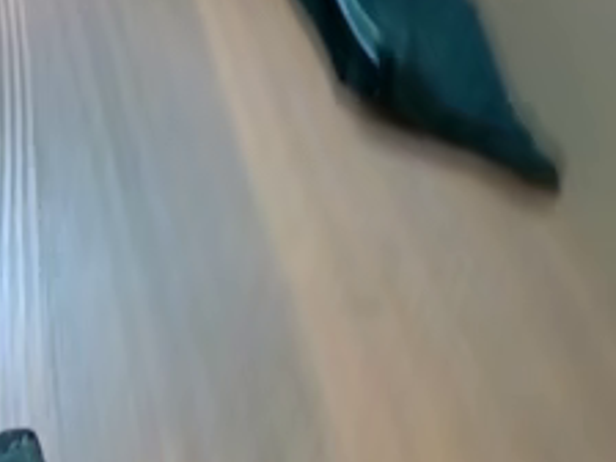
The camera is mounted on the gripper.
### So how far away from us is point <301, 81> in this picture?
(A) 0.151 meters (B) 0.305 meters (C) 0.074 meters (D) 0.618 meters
(D)

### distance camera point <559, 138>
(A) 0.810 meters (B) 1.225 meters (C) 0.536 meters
(A)

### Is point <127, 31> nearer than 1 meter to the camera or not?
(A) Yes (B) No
(A)

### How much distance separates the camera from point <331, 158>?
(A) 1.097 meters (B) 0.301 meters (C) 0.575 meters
(C)

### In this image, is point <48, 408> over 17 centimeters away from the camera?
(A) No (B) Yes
(B)

